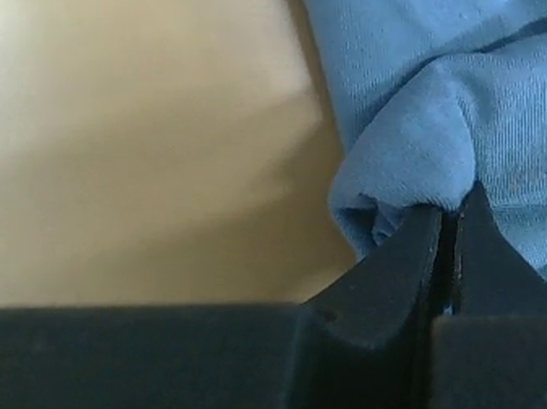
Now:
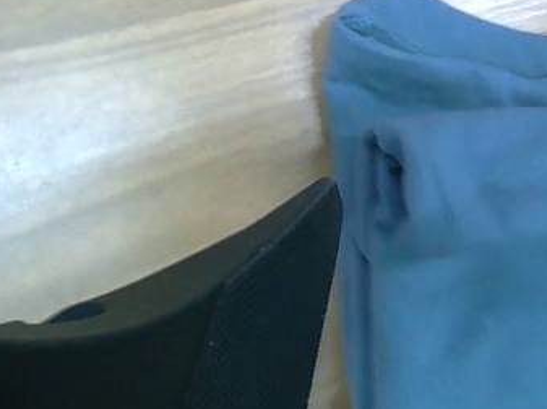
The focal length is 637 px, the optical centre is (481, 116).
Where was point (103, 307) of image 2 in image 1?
on the gripper
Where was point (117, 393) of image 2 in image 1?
on the gripper
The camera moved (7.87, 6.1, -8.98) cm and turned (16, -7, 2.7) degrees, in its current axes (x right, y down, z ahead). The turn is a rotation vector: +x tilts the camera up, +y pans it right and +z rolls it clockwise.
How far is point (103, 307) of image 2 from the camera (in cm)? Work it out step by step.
Same point in image 1: it moves with the camera, so can't triangulate
Depth by eye ≈ 7.6 cm
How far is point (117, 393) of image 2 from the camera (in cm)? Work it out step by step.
Same point in image 1: it moves with the camera, so can't triangulate
Depth by eye ≈ 5.8 cm
